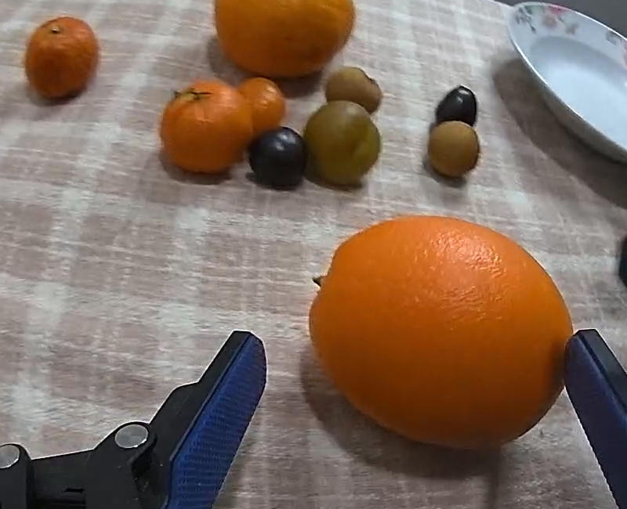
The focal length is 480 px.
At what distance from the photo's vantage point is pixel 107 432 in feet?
0.427

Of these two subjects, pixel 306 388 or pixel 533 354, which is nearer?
pixel 533 354

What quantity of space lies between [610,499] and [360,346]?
12.1cm

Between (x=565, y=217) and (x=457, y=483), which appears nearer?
(x=457, y=483)

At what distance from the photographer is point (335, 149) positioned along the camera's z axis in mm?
188

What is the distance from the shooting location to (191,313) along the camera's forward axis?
0.158 m

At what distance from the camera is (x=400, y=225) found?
0.405 ft

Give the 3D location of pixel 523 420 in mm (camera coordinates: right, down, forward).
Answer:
(52, 44, 111)

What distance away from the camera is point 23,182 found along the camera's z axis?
0.169 meters

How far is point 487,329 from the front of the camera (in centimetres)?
10.5

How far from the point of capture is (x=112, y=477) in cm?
7.3

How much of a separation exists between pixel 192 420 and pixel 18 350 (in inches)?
3.47

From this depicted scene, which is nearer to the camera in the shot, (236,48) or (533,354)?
(533,354)

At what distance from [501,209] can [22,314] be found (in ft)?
0.676

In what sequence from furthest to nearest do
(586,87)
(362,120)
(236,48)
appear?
(586,87) > (236,48) > (362,120)

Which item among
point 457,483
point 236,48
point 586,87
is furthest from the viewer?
point 586,87

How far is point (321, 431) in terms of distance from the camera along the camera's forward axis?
0.471ft

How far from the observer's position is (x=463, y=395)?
0.107 m

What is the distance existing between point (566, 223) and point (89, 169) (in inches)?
8.67

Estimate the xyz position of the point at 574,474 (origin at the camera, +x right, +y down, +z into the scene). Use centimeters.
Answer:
(8.9, 8.3, 14.3)

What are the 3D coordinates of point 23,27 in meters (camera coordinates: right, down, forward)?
(-0.178, -0.123, 0.222)

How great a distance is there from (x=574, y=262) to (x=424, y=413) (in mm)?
134

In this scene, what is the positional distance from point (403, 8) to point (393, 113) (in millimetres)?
124
